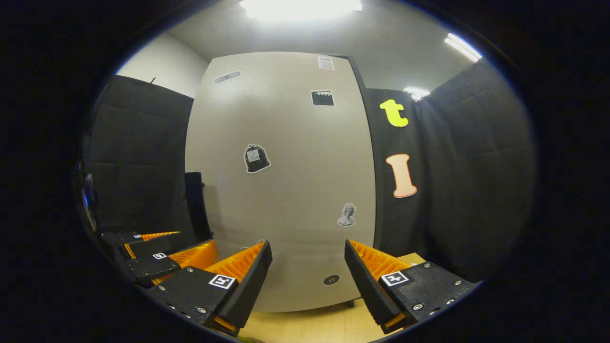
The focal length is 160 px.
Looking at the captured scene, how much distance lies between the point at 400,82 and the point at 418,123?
55.7 centimetres

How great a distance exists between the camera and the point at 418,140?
811 millimetres

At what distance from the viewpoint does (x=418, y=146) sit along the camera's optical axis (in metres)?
0.804

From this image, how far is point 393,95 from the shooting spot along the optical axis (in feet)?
3.097

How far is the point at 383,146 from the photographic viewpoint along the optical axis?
877mm

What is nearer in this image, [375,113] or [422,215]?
[422,215]

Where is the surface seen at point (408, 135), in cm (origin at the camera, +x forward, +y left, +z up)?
(84.5, -71.5, 31.5)

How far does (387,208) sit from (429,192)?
326 millimetres

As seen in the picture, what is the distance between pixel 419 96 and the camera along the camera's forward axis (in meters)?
0.816

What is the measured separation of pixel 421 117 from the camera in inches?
31.82

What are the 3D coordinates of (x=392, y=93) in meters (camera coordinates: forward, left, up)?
(0.950, -0.737, 0.783)

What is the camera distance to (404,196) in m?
0.757

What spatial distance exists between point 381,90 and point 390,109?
0.256m

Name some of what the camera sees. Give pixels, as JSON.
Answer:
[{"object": "cabinet door", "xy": [286, 181]}]

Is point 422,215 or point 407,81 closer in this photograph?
point 422,215

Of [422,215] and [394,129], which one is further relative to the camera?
[394,129]

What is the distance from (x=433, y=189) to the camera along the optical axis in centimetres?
68.7

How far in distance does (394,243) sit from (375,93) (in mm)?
1274
